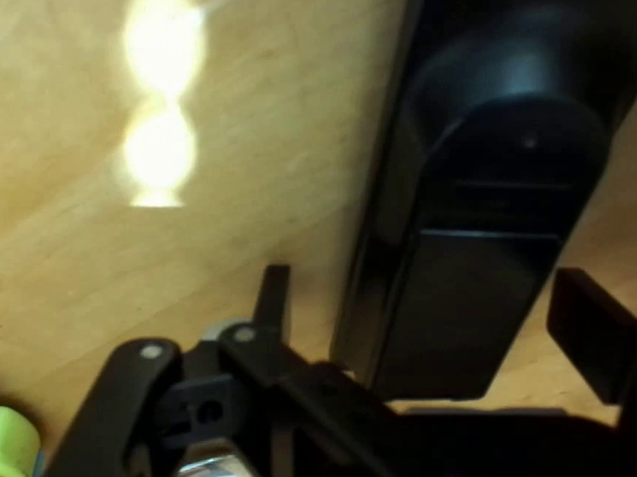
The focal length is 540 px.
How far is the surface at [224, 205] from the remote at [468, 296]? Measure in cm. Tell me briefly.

Just about 6.5 centimeters.

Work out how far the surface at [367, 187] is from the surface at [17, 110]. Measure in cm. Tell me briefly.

Close to 8.2 centimeters.

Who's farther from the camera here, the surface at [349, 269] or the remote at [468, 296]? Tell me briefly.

Probably the surface at [349, 269].

